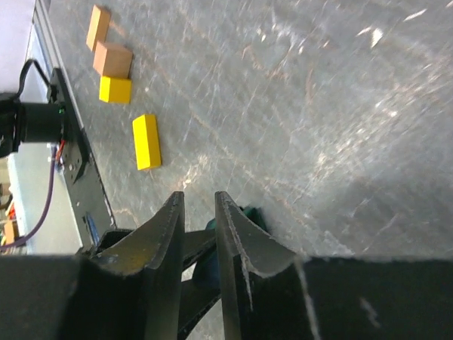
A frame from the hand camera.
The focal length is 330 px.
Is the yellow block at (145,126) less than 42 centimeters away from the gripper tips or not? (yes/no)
Yes

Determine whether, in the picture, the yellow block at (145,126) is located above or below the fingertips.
Above

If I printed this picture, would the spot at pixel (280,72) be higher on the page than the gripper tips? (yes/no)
Yes

